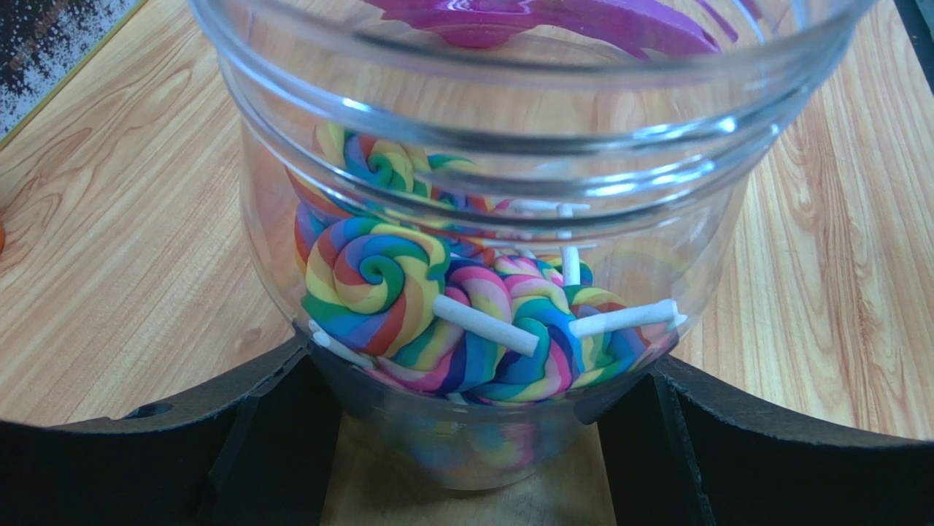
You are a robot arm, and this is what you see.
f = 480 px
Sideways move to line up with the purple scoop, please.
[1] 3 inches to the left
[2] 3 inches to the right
[2] 3 inches to the right
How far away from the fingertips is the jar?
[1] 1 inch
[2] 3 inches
[2] 3 inches
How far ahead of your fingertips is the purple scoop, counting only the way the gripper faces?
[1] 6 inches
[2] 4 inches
[1] 6 inches
